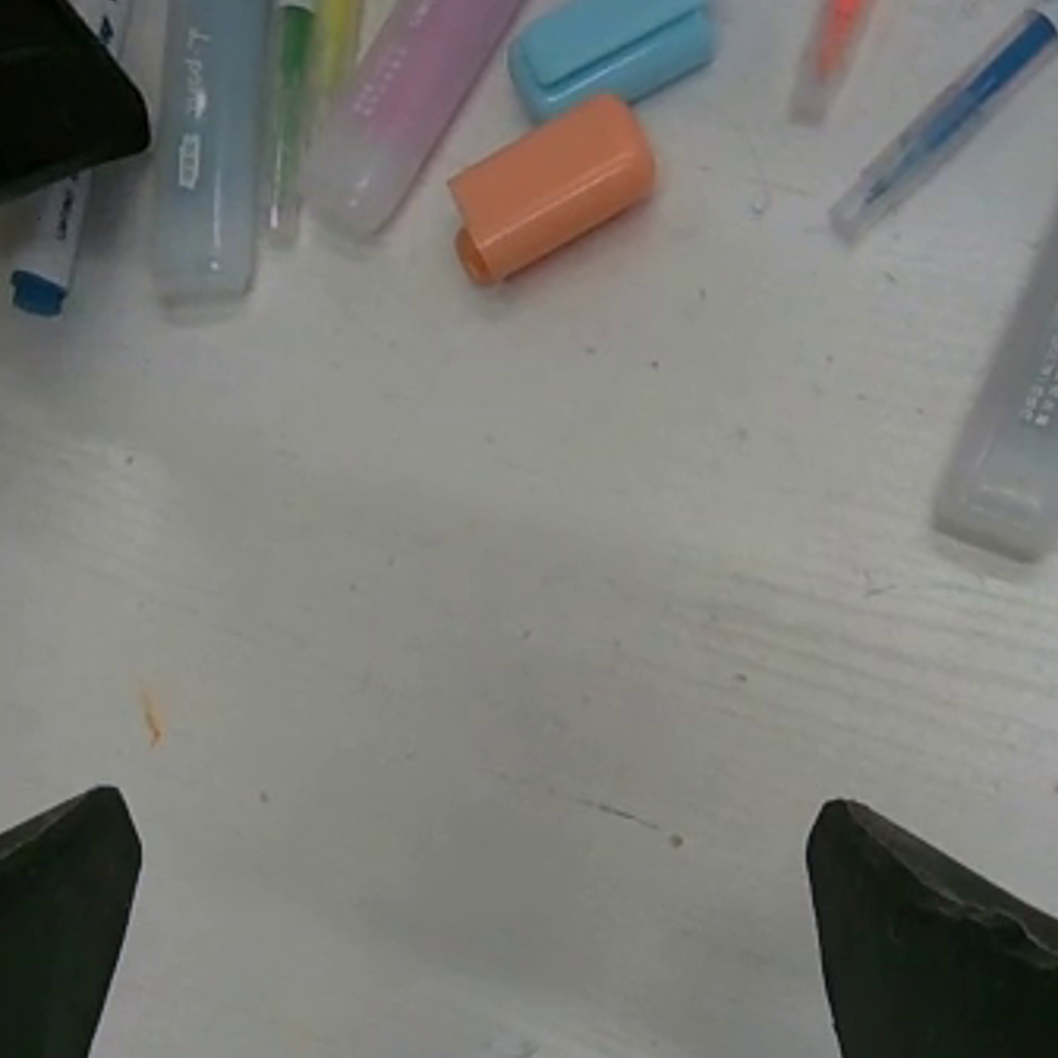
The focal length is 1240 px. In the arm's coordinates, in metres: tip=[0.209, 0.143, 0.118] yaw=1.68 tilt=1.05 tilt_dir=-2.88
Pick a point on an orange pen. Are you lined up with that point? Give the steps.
Orange pen: pixel (845, 11)
Where the gripper would land if lowered straight down: (626, 847)
Error right in the picture ≈ 0.049 m
Error up in the picture ≈ 0.169 m
Picture right, in the arm's axes = (cos(yaw), sin(yaw)) = (cos(1.68), sin(1.68)) = (-0.109, 0.994)
Picture up, in the arm's axes = (-sin(yaw), cos(yaw)) = (-0.994, -0.109)
Move = error right * picture right + error up * picture up = 0.049 * (-0.109, 0.994) + 0.169 * (-0.994, -0.109) = (-0.173, 0.030) m
New position = tip + move = (0.209, 0.143) + (-0.173, 0.030) = (0.036, 0.173) m
Distance to move = sqrt((-0.173)^2 + 0.030^2) = 0.176 m
Lined up (within 0.02 m)? 0.176 >= 0.02, so no
